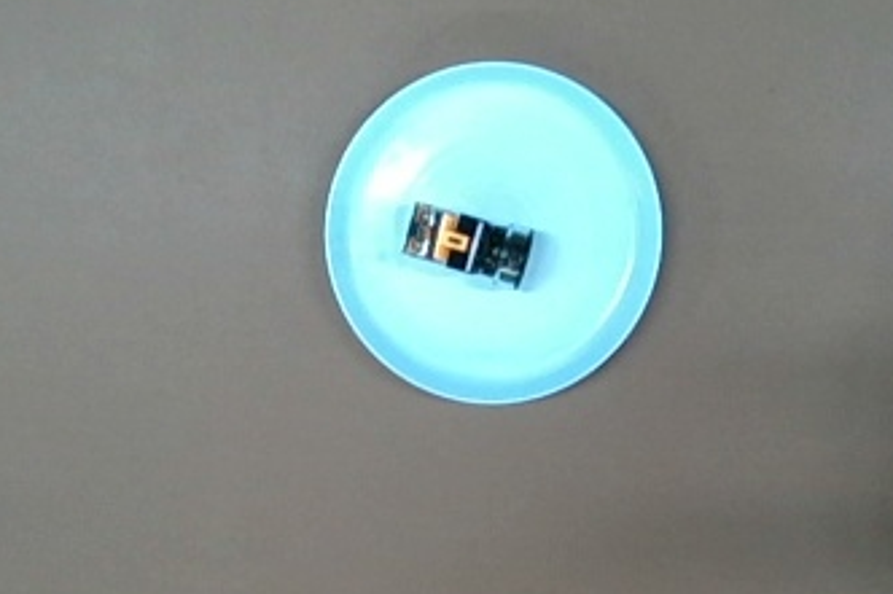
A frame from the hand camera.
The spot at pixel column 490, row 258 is 3.1 cm above the table.
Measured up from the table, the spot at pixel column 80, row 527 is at 0.0 cm.
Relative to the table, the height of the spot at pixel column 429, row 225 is 3.4 cm.
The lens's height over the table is 60.1 cm.
